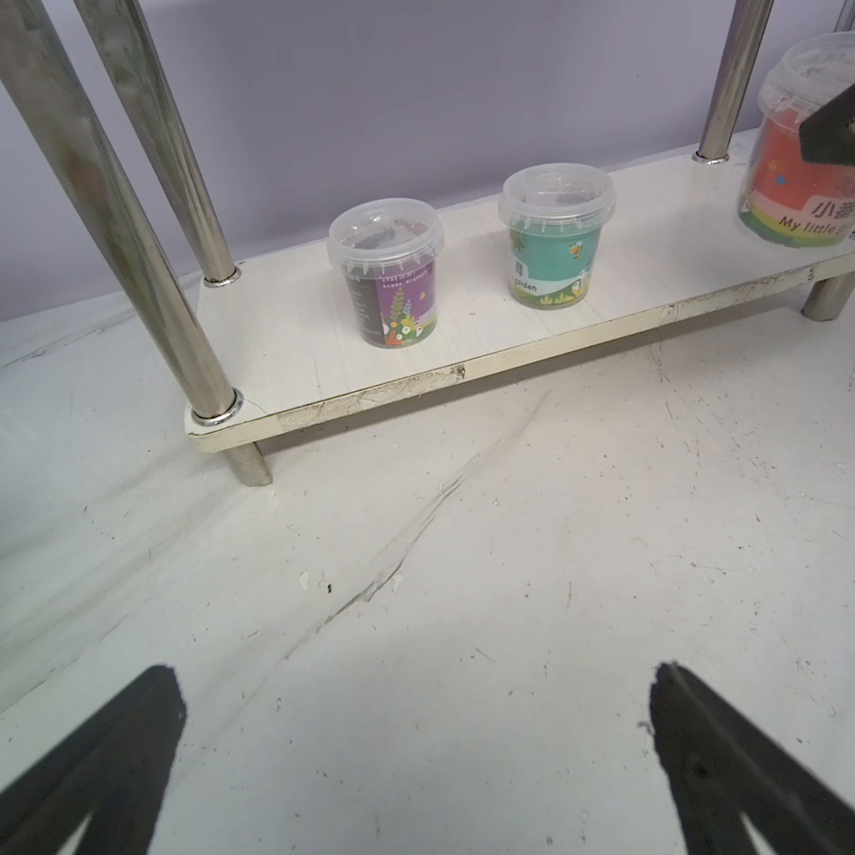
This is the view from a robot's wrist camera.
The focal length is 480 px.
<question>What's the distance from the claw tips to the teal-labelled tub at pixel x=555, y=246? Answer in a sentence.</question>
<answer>The fingertips are 25.5 centimetres from the teal-labelled tub.</answer>
